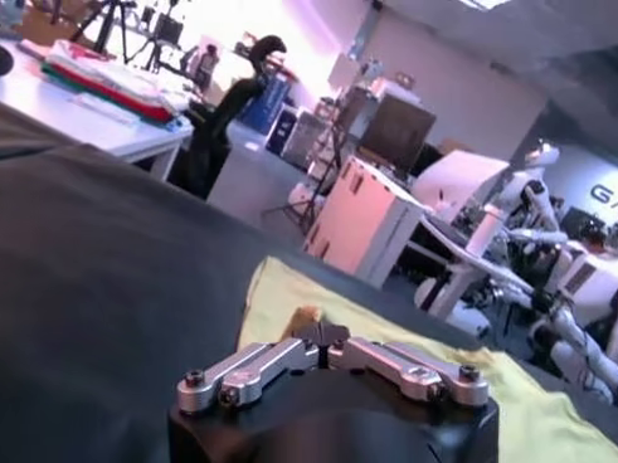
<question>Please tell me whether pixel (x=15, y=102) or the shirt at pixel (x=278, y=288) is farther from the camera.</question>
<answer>pixel (x=15, y=102)</answer>
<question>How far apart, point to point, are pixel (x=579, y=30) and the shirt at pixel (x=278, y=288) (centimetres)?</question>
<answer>627.7 centimetres</answer>
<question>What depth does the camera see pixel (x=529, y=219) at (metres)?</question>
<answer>3.004 metres</answer>
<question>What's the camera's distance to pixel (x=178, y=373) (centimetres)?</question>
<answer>30.8 centimetres</answer>
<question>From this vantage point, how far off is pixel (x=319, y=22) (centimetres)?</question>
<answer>685.5 centimetres</answer>
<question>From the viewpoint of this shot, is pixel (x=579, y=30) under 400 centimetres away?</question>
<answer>nope</answer>
